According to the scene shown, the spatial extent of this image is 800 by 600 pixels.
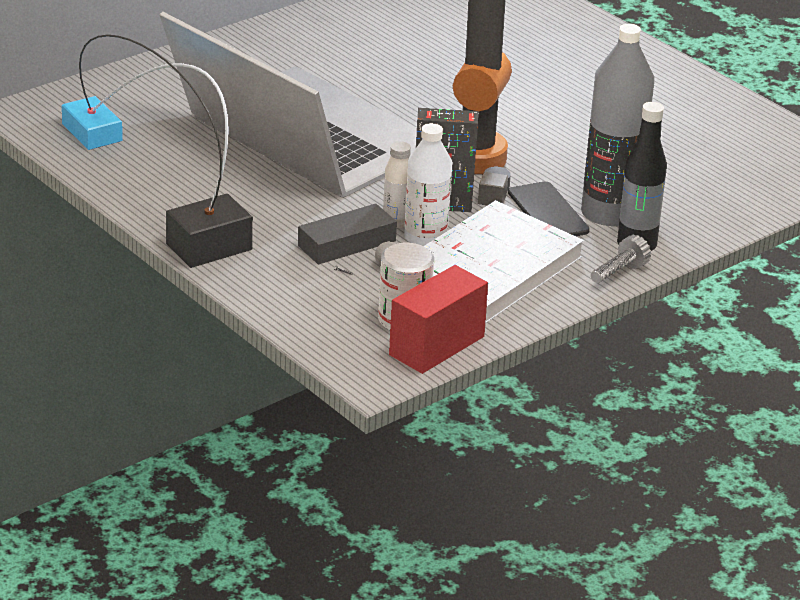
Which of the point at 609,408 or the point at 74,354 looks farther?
the point at 609,408

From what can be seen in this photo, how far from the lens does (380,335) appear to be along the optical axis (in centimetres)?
329.8

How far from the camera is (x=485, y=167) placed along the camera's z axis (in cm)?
366.5

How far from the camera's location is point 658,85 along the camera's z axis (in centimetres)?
394.4

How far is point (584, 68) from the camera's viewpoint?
3.982 metres

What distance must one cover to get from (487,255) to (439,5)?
2.808 feet

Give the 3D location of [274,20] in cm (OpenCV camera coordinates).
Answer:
(-21.6, -48.2, 407.6)

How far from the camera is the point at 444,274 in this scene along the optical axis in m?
3.264

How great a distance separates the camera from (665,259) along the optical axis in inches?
137.63

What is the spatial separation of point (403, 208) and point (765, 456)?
129.6 centimetres

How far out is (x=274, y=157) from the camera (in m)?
3.672

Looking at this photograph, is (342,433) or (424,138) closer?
(424,138)

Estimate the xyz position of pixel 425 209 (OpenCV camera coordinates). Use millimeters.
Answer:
(37, -132, 3459)

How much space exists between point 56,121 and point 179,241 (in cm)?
44.7

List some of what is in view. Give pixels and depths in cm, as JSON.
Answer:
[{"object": "bottle", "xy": [615, 125], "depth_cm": 347.1}]

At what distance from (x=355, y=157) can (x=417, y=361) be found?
21.88 inches

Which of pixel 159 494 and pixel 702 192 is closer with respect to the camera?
pixel 702 192

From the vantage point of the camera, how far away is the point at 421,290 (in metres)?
3.229
